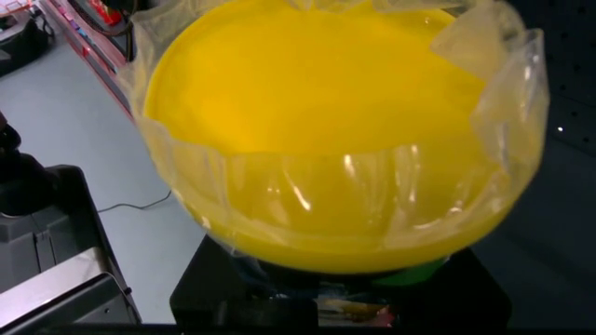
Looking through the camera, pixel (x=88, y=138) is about 70 inches away.
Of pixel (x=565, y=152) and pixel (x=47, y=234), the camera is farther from pixel (x=47, y=234).
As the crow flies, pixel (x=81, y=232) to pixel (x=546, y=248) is 23 inches.
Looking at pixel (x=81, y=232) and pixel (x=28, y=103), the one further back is pixel (x=28, y=103).
